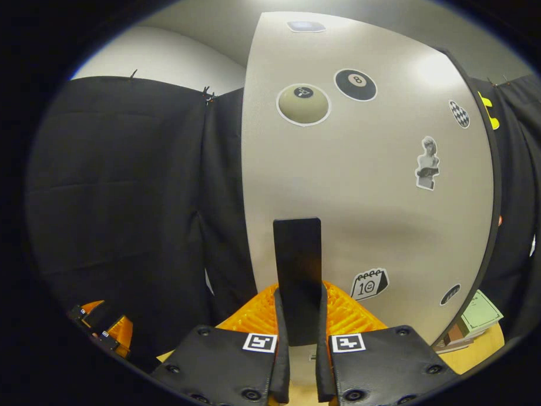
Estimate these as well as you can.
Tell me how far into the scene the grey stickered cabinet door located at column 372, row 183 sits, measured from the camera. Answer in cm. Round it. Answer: About 14 cm
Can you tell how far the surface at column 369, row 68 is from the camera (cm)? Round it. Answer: About 13 cm
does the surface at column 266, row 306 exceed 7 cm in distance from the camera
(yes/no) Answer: Yes
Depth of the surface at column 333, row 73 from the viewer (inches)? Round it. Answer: About 5 in
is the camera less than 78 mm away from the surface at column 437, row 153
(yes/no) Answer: No
